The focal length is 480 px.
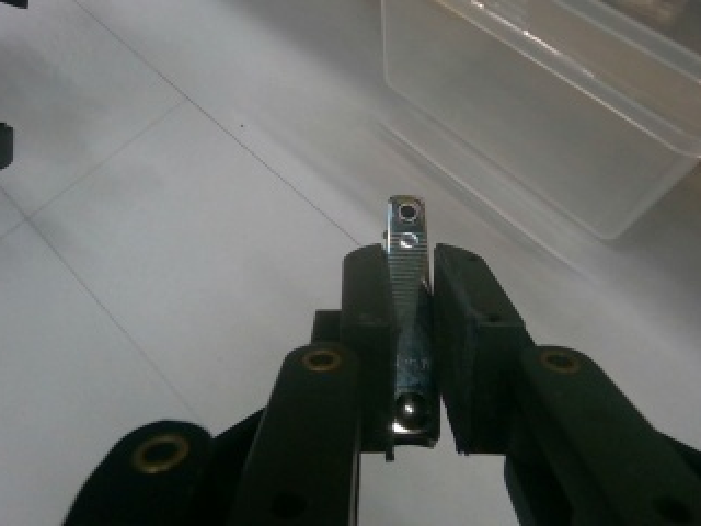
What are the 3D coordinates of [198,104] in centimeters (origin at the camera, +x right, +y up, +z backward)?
(-7.6, 7.9, -23.9)

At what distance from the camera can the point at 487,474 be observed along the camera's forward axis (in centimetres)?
16.4

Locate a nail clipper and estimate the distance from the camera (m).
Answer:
(406, 288), 0.092 m

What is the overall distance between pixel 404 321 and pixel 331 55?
0.197 meters

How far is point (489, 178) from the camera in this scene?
0.689 feet

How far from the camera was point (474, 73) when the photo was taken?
0.158 m

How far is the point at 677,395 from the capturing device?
16.9 cm

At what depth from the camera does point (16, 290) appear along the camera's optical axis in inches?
8.07

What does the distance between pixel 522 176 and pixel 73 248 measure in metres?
0.191

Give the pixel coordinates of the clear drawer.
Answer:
(601, 99)

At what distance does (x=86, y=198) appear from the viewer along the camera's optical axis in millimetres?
221

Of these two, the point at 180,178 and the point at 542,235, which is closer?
the point at 542,235

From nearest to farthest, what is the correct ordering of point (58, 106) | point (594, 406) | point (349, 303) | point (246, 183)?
1. point (594, 406)
2. point (349, 303)
3. point (246, 183)
4. point (58, 106)

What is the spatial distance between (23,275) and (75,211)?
0.113ft

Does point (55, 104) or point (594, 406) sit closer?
point (594, 406)

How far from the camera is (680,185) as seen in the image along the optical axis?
0.202 meters

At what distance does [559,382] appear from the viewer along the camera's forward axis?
0.065 m

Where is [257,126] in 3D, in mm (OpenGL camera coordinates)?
(-45, 66, -231)
